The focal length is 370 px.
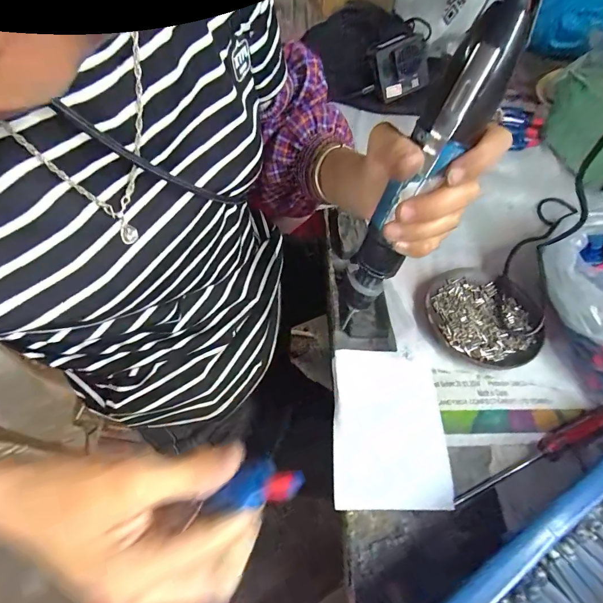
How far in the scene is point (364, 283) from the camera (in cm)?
29.7

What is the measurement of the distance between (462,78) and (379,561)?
323 millimetres

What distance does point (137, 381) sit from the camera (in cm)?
37.4

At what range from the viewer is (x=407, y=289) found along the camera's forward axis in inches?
15.31

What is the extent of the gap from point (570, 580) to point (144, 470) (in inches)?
10.55

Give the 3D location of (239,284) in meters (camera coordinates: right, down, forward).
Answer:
(-0.068, -0.019, 0.412)

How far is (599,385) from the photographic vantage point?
339mm

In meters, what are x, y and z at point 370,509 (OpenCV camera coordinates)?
(0.056, 0.165, 0.293)

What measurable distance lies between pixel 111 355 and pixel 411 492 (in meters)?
0.29

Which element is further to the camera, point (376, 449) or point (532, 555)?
point (376, 449)

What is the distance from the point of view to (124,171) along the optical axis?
8.76 inches

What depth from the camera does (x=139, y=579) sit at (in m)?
0.17

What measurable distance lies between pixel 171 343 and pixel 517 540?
33.8 cm

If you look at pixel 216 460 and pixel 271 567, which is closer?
pixel 216 460

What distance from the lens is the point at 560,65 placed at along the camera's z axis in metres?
0.57

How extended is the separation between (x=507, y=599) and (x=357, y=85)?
2.216 ft

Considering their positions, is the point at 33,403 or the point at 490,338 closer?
the point at 490,338

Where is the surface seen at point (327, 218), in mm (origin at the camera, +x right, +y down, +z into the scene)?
(33, -103, 452)

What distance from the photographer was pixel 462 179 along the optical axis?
0.21 m

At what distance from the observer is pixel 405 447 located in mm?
321

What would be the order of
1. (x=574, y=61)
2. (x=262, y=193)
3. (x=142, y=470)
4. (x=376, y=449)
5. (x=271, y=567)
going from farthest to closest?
(x=271, y=567)
(x=574, y=61)
(x=262, y=193)
(x=376, y=449)
(x=142, y=470)

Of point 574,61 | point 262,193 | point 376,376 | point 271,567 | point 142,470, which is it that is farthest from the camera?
point 271,567

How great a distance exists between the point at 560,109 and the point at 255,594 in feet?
3.28
